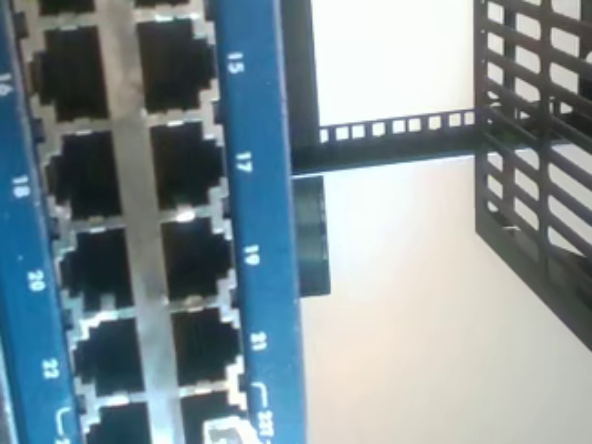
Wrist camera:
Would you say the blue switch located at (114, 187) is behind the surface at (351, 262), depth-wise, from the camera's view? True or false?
false
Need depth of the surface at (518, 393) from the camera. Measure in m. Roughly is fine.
3.3
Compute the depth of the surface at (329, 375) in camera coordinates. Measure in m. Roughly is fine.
3.1
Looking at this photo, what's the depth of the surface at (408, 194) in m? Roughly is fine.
2.9
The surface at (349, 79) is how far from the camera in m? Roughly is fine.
2.7
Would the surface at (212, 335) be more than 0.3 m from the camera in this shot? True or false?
false
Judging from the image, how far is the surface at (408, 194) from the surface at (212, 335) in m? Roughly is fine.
2.8
